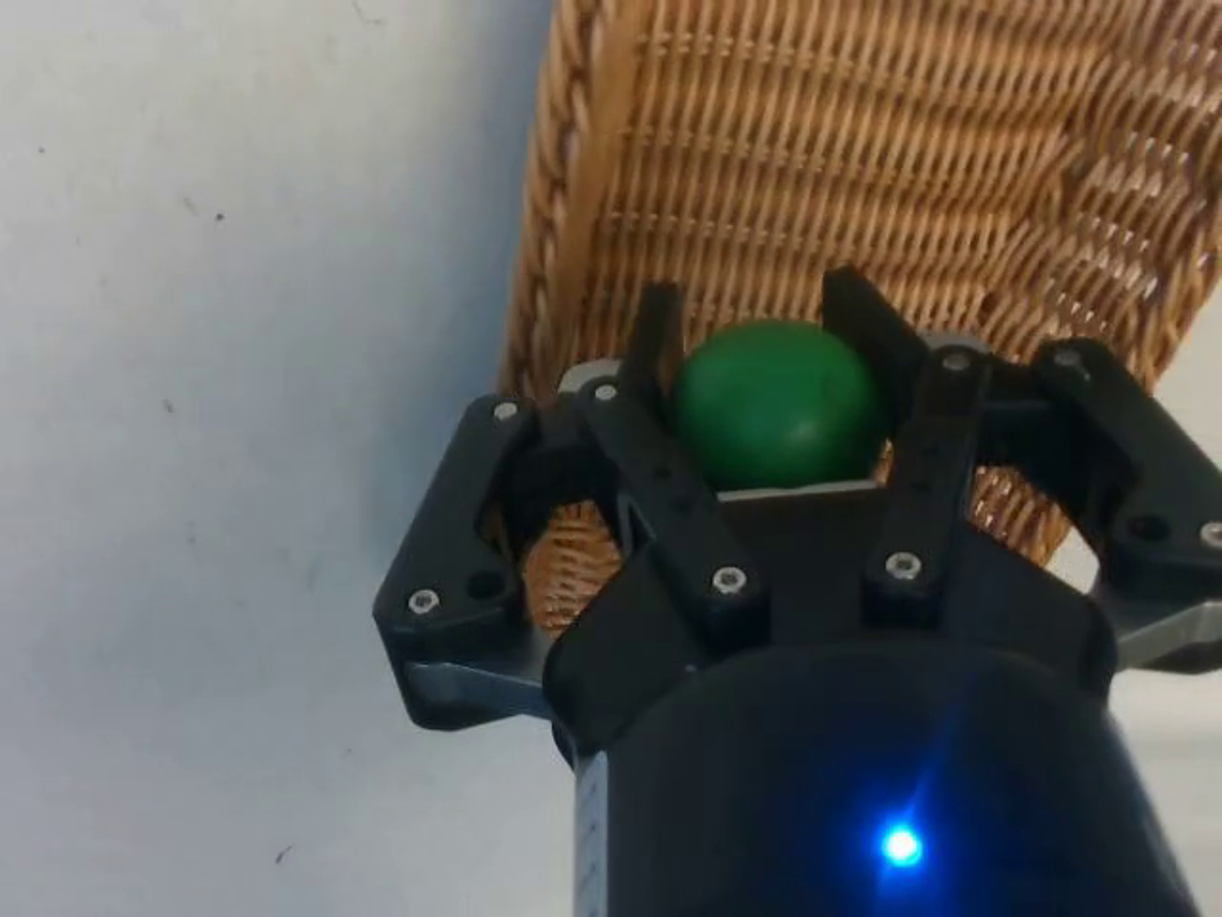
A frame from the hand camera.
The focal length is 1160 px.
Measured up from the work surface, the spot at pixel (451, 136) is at 0.0cm.
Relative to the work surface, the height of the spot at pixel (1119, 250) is 3.5cm.
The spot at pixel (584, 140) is 6.5cm above the work surface.
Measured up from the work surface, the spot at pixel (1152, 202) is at 3.6cm.
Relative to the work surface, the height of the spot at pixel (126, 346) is 0.0cm.
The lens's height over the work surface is 30.9cm.
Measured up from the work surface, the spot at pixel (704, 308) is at 1.6cm.
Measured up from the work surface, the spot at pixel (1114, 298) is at 4.2cm.
